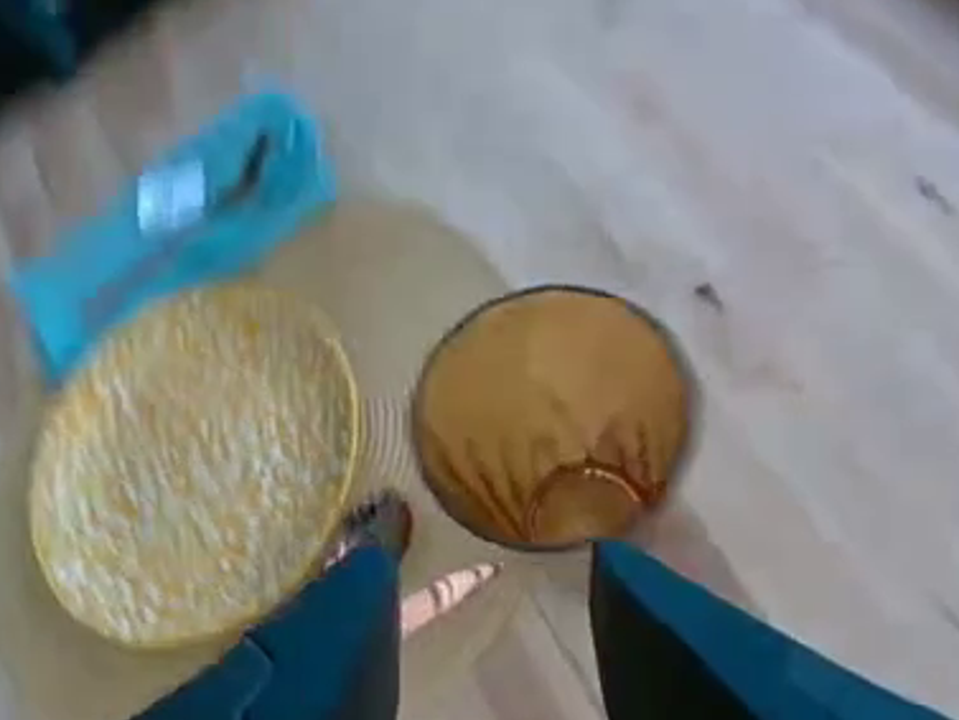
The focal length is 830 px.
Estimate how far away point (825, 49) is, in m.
0.46
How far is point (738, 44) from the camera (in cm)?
48.3
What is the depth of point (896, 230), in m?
0.41
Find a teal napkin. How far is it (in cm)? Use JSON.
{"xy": [158, 225], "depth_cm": 58.3}
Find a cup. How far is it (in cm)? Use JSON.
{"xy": [555, 403], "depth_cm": 33.0}
